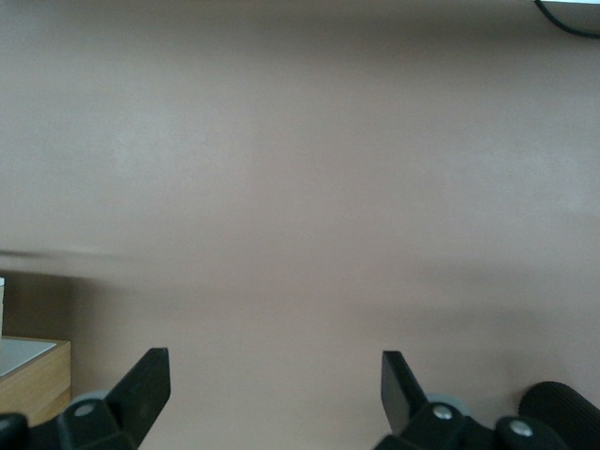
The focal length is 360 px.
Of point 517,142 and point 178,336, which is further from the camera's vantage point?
point 178,336

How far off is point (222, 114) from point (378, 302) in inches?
14.29

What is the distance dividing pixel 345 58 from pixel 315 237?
0.861 feet

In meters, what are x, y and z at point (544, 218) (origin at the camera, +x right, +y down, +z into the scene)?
(0.354, -0.011, 0.527)

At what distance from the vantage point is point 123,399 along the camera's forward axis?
0.372ft

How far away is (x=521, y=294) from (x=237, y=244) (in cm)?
43.2

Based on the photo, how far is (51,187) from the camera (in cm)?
55.2

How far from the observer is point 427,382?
0.555m

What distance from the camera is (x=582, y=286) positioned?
0.533 metres

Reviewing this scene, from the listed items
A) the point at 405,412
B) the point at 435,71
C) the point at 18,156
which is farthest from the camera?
the point at 18,156

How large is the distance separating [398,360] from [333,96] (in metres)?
0.456

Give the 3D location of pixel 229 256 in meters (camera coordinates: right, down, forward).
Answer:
(-0.111, 0.045, 0.551)

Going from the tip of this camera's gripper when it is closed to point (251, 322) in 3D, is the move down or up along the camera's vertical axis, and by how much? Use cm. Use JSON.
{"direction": "down", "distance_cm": 8.9}

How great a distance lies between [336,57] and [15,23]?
0.475 metres

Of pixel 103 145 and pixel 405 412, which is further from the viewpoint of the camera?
pixel 103 145

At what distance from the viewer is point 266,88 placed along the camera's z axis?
0.527m

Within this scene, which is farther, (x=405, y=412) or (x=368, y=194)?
(x=368, y=194)

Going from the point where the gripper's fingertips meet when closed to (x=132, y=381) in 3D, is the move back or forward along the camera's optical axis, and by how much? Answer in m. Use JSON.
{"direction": "back", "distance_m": 0.042}

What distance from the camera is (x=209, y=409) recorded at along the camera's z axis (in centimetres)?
57.2

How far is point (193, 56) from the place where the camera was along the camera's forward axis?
527 millimetres

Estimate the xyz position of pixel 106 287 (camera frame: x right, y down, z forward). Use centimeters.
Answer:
(-30.6, 9.5, 56.2)

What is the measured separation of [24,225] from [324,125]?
1.601ft

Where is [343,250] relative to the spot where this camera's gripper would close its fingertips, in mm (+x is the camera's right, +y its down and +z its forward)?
(72, -23, 379)

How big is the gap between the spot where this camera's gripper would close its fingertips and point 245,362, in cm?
43.5

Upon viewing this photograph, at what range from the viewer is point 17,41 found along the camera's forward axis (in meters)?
0.535

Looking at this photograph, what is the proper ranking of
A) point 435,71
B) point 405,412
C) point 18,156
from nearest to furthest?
point 405,412
point 435,71
point 18,156

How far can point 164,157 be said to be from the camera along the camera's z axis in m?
0.541
